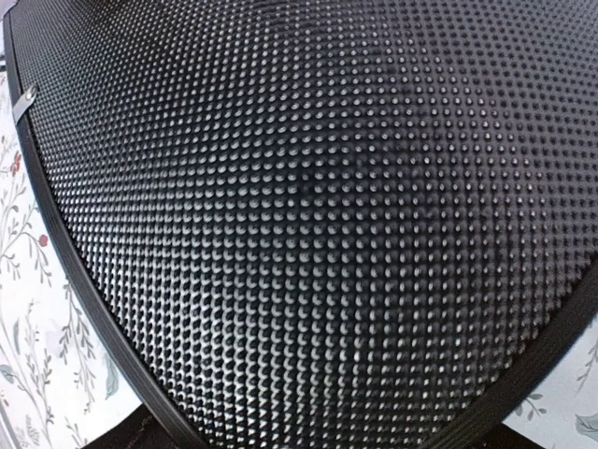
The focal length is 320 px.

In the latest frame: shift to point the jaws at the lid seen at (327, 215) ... Right: 0.00 m / up: 0.07 m
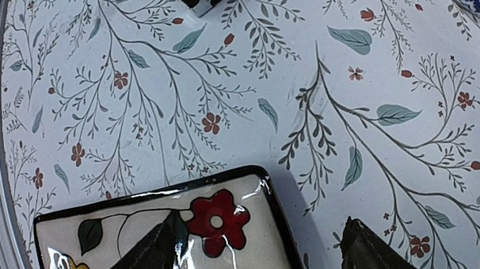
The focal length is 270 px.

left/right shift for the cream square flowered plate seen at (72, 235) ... Left: 0.14 m
